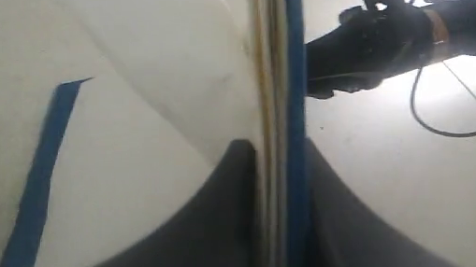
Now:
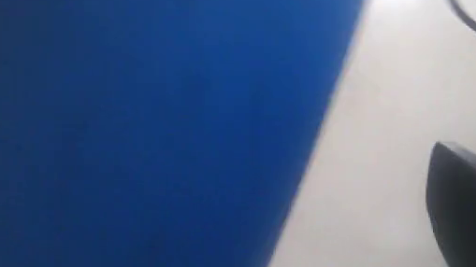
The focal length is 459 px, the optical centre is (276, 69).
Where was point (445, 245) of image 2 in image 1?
on the gripper
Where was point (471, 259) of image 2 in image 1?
on the gripper
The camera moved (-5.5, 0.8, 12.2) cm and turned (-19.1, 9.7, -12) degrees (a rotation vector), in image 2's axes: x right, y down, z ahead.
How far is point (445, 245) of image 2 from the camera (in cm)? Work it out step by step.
Same point in image 1: it moves with the camera, so can't triangulate
Estimated depth ≈ 7.0 cm
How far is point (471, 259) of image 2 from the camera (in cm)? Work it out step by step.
Same point in image 1: it moves with the camera, so can't triangulate
Estimated depth ≈ 6.5 cm
